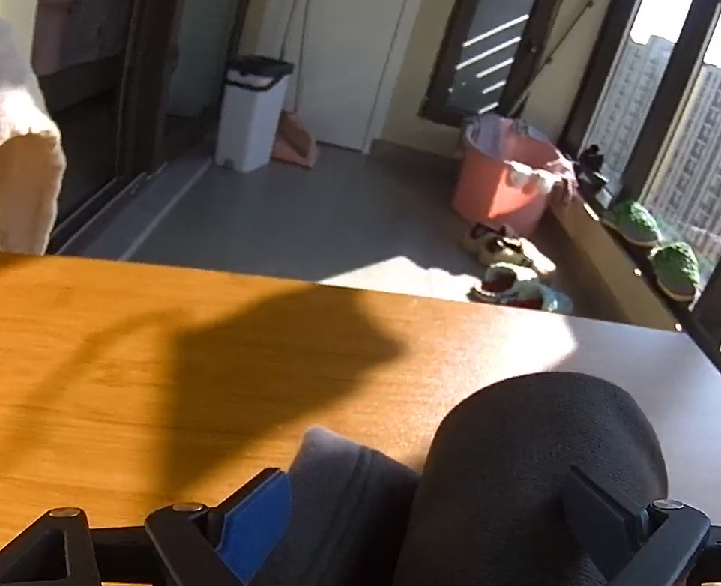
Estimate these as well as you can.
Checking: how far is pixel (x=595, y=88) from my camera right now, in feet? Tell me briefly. Somewhere near 7.2 feet.
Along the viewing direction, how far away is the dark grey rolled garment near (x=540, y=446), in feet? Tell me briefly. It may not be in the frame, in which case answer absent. Somewhere near 0.5 feet.
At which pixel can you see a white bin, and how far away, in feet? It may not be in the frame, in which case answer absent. (x=251, y=111), 5.9 feet
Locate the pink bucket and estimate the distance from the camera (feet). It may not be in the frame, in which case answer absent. (x=502, y=171), 6.0 feet
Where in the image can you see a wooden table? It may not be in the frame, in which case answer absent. (x=84, y=373)
